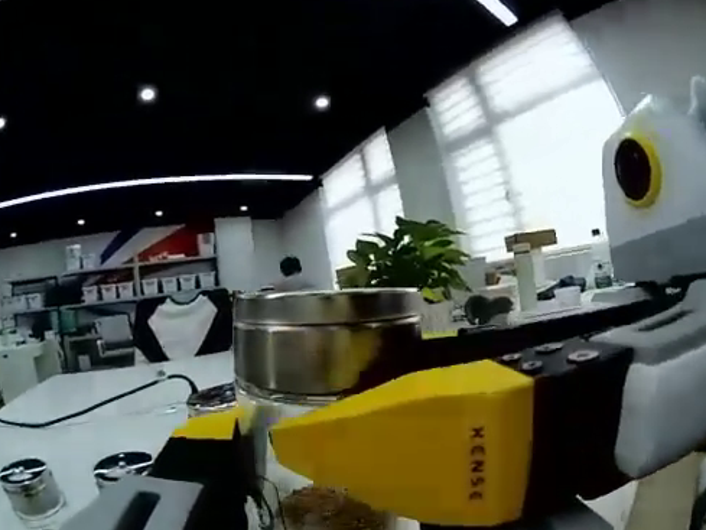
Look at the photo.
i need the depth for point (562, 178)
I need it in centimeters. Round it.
175
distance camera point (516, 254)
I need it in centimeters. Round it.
91
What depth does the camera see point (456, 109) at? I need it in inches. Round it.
95
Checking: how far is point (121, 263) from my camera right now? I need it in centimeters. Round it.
401
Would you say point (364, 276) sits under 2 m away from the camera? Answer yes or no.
yes
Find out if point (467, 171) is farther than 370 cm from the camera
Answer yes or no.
no
